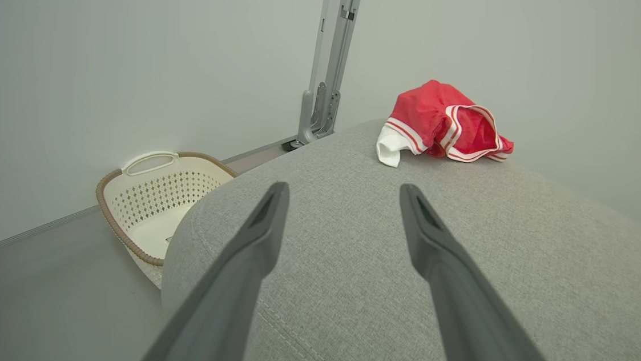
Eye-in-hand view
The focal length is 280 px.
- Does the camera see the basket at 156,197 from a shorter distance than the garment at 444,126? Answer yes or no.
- no
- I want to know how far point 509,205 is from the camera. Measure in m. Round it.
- ~0.34 m
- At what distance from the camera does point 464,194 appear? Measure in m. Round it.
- ~0.35 m
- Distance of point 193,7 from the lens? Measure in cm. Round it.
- ~54 cm
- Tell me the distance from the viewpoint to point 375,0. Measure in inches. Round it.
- ~33 in
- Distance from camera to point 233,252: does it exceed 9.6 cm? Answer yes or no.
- no
